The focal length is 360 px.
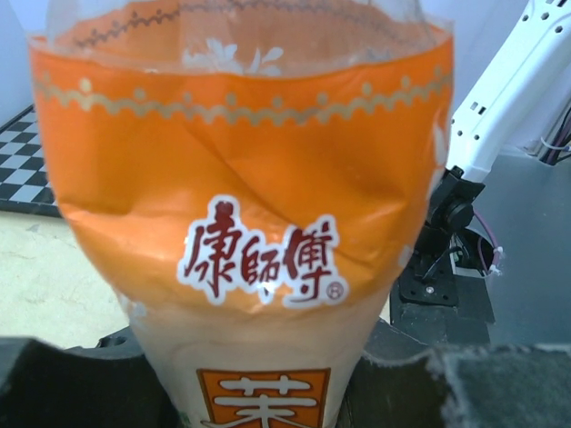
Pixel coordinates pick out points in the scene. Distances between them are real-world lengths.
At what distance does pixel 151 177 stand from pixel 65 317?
471 mm

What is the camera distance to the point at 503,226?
1.760 feet

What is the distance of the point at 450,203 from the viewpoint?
39.7 centimetres

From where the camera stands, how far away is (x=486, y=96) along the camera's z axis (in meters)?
0.351

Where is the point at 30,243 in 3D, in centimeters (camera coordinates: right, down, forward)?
(-36.5, 4.2, 50.9)

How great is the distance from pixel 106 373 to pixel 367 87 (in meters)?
0.048

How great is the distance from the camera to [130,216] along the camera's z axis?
1.96 inches

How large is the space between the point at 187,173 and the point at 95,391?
0.093 ft

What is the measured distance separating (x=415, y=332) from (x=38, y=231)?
54.1 centimetres

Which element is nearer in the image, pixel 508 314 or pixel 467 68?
pixel 508 314

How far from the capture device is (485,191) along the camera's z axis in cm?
59.4

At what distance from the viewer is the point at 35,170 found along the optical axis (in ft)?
1.949

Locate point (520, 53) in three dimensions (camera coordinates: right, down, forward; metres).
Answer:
(0.221, -0.152, 0.327)

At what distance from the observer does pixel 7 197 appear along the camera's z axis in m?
0.548

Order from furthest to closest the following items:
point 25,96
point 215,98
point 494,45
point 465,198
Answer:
point 25,96
point 494,45
point 465,198
point 215,98

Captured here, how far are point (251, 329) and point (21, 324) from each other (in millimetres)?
496

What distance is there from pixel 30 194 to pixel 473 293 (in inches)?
26.00

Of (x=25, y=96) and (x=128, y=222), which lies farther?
(x=25, y=96)

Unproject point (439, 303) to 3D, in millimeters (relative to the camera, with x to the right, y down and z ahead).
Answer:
(192, 112, 434)

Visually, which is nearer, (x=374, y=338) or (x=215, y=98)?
(x=215, y=98)

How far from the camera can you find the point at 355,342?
0.057 meters

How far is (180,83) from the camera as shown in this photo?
0.044 metres

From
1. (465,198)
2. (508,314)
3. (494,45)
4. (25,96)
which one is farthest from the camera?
(25,96)
